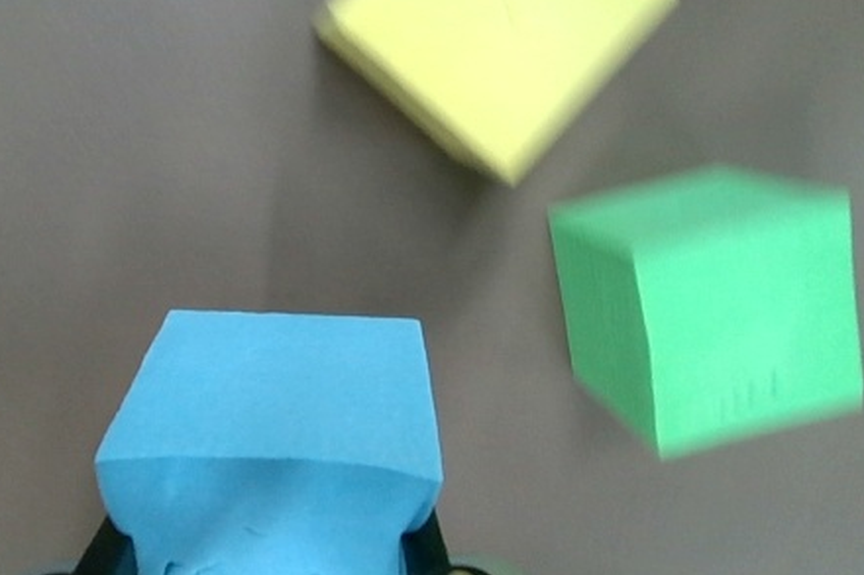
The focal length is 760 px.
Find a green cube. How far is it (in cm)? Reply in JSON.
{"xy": [703, 305], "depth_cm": 20.3}
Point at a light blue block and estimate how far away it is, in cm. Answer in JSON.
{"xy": [271, 444], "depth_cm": 12.6}
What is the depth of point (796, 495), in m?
0.286
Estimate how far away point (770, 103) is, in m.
0.254
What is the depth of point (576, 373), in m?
0.265
